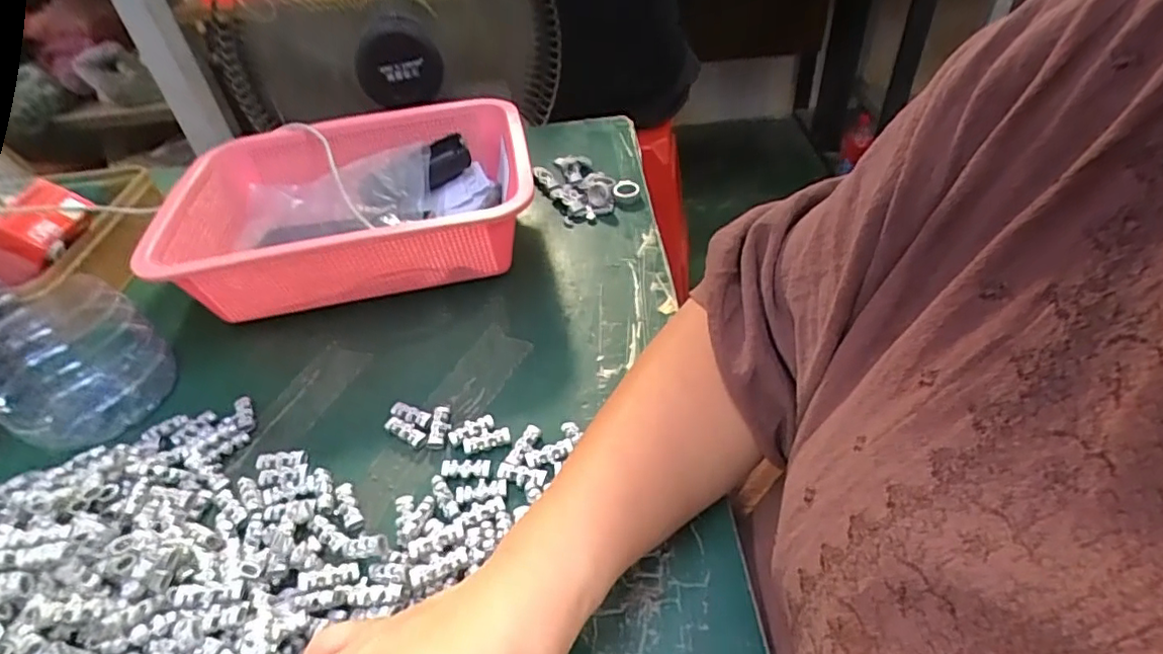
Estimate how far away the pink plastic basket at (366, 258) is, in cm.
53.0
